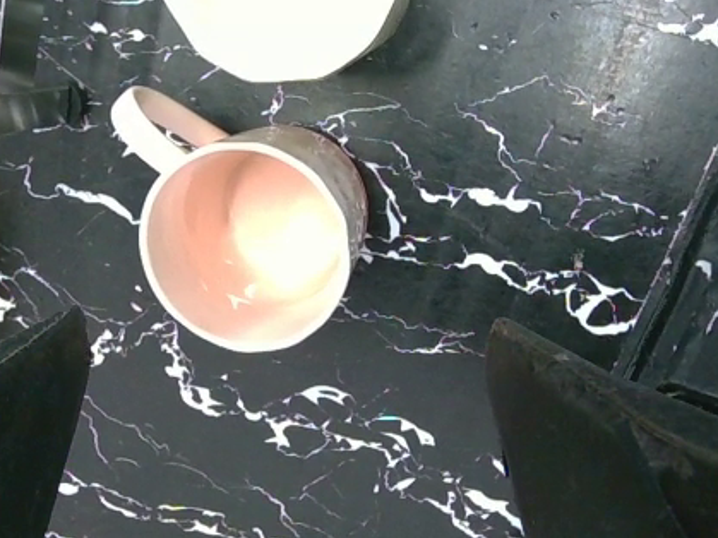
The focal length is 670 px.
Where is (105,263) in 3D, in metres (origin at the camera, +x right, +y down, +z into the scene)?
(-0.145, -0.003, 0.373)

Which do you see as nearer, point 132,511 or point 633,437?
point 633,437

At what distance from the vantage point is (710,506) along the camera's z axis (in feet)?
0.24

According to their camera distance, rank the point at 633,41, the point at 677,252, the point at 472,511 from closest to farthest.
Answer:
the point at 633,41 → the point at 677,252 → the point at 472,511

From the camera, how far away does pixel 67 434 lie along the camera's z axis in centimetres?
13.2

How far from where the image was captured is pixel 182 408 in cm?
39.6

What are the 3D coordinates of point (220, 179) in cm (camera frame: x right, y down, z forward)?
(-6.7, -4.4, 32.0)

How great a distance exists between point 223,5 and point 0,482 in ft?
0.54

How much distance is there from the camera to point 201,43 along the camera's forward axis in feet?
0.72

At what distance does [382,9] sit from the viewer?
0.684 feet

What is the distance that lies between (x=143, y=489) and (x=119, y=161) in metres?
0.21

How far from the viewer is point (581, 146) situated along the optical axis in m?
0.32

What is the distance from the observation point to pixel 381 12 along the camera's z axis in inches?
8.22

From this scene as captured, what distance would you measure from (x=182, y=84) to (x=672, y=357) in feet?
0.93

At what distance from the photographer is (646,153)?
12.66 inches

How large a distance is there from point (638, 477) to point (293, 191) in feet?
0.90

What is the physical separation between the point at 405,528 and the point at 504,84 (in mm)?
255

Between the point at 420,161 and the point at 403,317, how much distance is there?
0.08 m

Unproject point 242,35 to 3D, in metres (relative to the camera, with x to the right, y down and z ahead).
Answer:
(-0.038, -0.077, 0.217)

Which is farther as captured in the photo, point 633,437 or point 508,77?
point 508,77

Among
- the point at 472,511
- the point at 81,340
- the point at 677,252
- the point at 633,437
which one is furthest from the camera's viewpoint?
the point at 472,511

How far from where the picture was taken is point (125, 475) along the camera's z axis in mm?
416

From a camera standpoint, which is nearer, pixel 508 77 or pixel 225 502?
pixel 508 77
